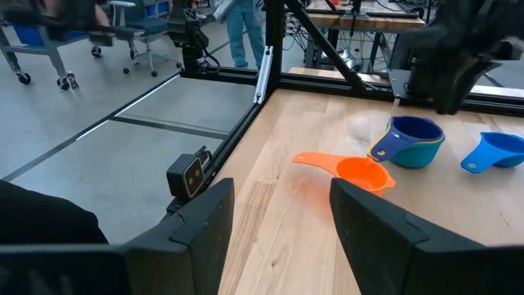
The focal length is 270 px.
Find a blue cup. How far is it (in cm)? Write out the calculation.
Location: (412, 139)
Opposite edges: (383, 135), (438, 148)
Size in the image = √((438 - 383)² + (148 - 135)²) = 57 px
True size ≈ 9.0 cm
Depth = focal length × true size / size in the image = 270 × 9.0 / 57 = 42.6 cm
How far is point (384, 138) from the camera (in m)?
0.414
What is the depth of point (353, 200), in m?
0.088
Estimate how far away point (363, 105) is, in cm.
63.7
